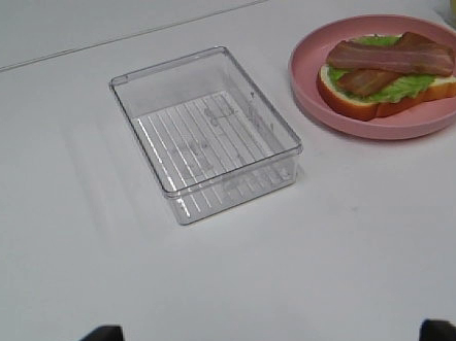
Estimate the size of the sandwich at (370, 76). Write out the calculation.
Actual size ≈ 15.1 cm
Edges: (317, 87), (454, 61)
Apparent size = √((454 - 317)² + (87 - 61)²) = 139 px
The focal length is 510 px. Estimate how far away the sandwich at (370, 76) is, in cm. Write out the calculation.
Distance = focal length · actual size / apparent size = 510 · 15.1 / 139 = 55.4 cm
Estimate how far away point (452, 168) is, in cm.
50.1
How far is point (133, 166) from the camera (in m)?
0.52
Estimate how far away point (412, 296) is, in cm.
41.0
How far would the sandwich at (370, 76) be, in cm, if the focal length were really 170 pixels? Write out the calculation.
Distance = focal length · actual size / apparent size = 170 · 15.1 / 139 = 18.5 cm
